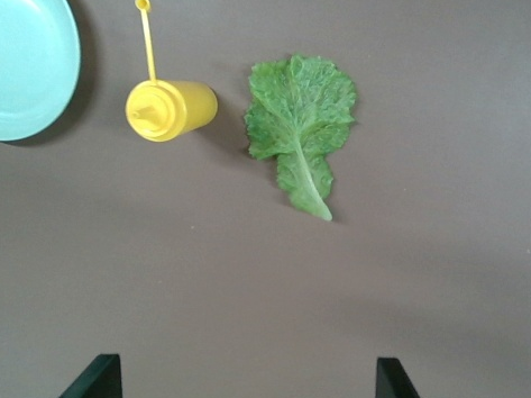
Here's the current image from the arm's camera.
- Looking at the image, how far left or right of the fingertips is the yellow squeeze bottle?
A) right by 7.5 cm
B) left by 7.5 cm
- B) left by 7.5 cm
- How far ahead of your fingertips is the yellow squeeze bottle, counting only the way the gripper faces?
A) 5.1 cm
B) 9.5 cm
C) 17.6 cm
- C) 17.6 cm
